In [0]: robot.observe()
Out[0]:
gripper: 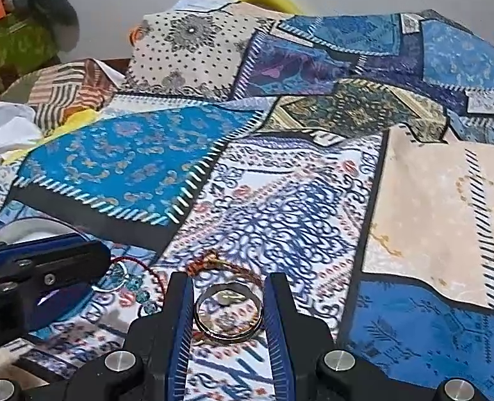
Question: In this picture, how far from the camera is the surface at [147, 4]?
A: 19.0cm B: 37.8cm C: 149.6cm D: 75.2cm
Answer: C: 149.6cm

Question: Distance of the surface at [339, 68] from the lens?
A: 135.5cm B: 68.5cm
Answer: B: 68.5cm

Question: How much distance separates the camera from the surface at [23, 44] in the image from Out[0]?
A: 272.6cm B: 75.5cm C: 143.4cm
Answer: C: 143.4cm

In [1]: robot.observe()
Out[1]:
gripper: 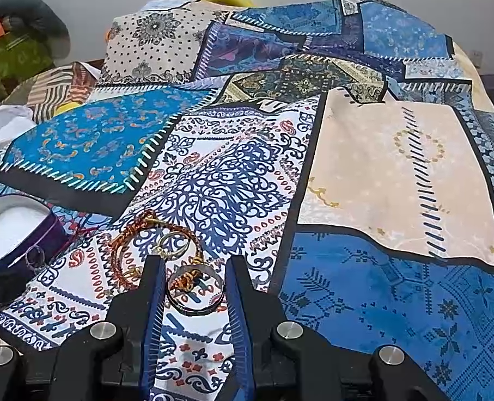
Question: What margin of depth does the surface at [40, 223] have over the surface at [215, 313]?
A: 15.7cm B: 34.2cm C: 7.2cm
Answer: C: 7.2cm

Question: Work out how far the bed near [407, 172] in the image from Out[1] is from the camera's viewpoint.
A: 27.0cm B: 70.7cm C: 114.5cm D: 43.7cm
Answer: A: 27.0cm

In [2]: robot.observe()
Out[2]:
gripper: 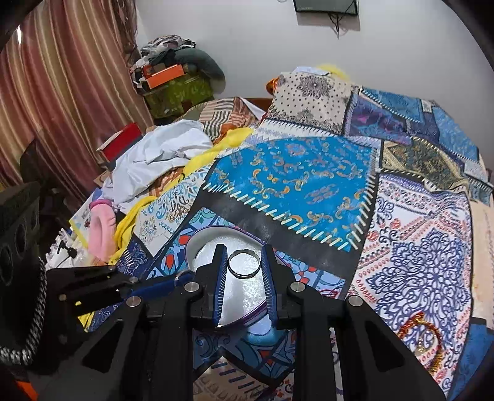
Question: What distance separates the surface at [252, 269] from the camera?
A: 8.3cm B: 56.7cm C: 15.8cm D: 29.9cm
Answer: C: 15.8cm

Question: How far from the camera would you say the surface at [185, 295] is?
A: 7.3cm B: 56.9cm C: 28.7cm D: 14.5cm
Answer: A: 7.3cm

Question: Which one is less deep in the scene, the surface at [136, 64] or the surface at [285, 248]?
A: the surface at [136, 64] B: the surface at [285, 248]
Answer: B: the surface at [285, 248]

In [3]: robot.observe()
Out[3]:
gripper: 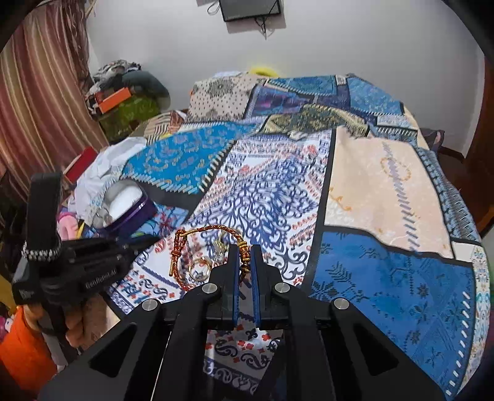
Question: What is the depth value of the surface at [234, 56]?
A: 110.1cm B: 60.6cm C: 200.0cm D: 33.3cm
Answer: A: 110.1cm

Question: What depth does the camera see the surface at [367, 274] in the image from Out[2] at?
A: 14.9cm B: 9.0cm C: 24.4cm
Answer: A: 14.9cm

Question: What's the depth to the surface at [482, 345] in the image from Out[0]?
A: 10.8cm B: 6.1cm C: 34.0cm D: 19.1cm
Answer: D: 19.1cm

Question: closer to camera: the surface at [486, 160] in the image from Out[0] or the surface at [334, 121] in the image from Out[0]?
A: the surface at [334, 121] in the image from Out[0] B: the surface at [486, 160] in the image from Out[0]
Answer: B: the surface at [486, 160] in the image from Out[0]

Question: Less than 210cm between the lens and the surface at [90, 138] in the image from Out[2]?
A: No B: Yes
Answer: B: Yes

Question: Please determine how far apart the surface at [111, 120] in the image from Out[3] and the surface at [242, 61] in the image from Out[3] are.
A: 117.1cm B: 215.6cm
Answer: A: 117.1cm

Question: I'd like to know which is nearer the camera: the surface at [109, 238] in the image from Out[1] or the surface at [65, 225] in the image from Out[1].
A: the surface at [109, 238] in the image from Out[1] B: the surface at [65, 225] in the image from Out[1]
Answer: A: the surface at [109, 238] in the image from Out[1]

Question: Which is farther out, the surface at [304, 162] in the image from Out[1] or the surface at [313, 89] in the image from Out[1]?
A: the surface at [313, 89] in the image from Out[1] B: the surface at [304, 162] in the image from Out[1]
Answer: A: the surface at [313, 89] in the image from Out[1]

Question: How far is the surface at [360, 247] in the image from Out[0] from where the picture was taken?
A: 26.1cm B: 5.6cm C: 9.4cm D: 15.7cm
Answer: A: 26.1cm

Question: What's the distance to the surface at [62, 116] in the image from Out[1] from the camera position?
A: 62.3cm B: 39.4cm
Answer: B: 39.4cm

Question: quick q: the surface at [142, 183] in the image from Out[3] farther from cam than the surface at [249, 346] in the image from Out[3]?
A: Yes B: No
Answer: A: Yes

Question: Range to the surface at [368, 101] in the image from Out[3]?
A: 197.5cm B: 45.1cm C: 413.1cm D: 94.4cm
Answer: B: 45.1cm

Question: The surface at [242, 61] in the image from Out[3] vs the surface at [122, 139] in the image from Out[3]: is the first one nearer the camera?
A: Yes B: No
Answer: A: Yes

